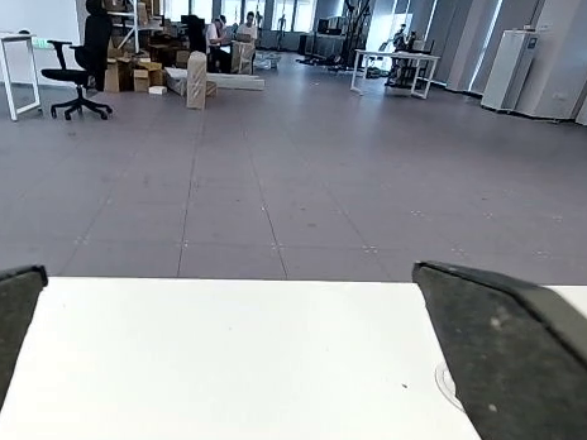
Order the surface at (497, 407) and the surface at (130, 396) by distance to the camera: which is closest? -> surface at (497, 407)
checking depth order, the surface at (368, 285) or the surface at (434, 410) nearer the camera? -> surface at (434, 410)
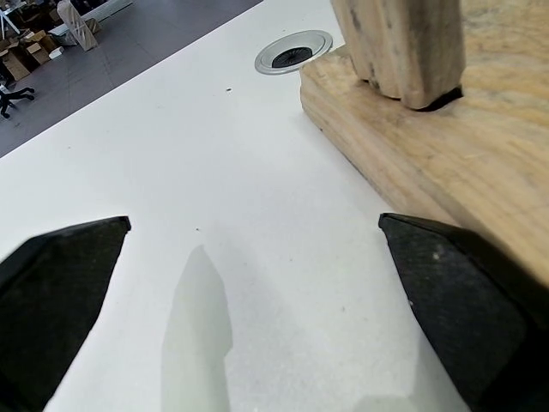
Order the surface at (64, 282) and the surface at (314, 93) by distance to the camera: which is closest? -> surface at (64, 282)
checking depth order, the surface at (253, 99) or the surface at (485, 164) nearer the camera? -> surface at (485, 164)
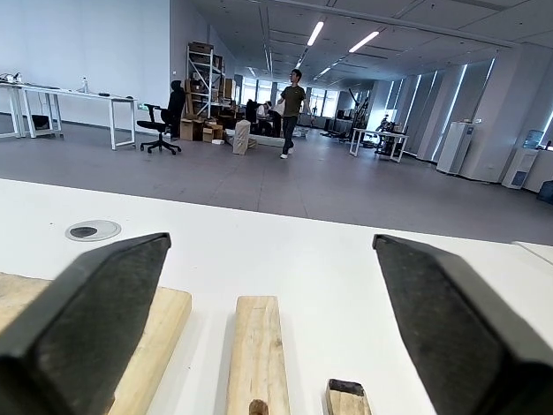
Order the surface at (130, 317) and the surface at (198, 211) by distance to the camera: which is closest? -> surface at (130, 317)
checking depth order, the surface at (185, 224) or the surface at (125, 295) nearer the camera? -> surface at (125, 295)
